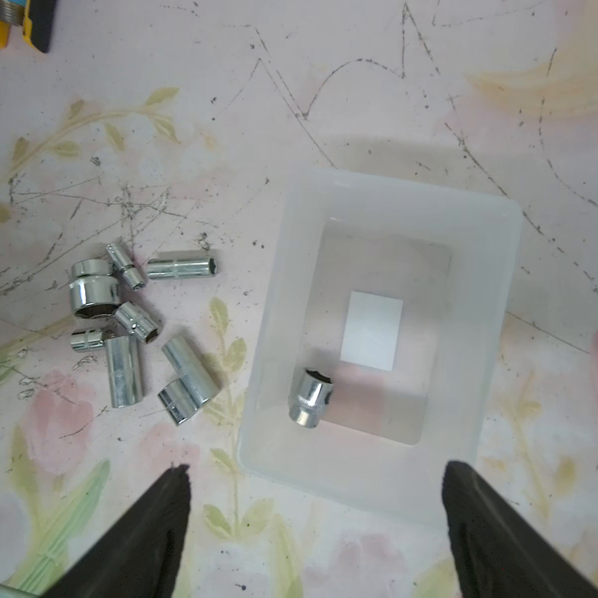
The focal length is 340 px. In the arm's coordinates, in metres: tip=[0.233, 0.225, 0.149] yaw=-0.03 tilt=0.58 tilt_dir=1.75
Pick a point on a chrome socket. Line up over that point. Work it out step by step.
Chrome socket: pixel (123, 262)
Spot straight below the gripper: (341, 394)
Error right in the picture ≈ -0.160 m
Error up in the picture ≈ 0.085 m
Picture right, in the arm's axes = (cos(yaw), sin(yaw)) = (cos(-0.03), sin(-0.03)) = (1.000, -0.030)
Picture up, in the arm's axes = (-sin(yaw), cos(yaw)) = (0.030, 1.000)
Move = error right × picture right + error up × picture up = -0.160 × (1.000, -0.030) + 0.085 × (0.030, 1.000) = (-0.157, 0.090) m
Target = tip + move = (0.233, 0.225) + (-0.157, 0.090) = (0.076, 0.315) m
Length of the move = √((-0.157)² + 0.090²) = 0.181 m
Lined up before the move (within 0.02 m)? 0.181 ≥ 0.02, so no
